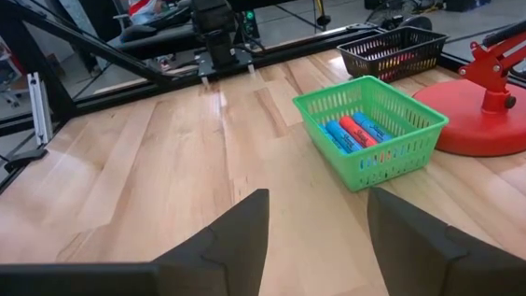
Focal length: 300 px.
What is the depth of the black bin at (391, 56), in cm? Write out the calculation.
Physical span: about 16.7 cm
Edges: (347, 68), (445, 39)
Apparent span = sqrt((445 - 347)^2 + (68 - 39)^2) = 102 px
Distance = focal length * physical span / apparent span = 300 * 16.7 / 102 = 49.1 cm
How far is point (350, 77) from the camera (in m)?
0.561
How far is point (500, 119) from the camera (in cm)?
32.0
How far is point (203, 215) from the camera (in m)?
0.322
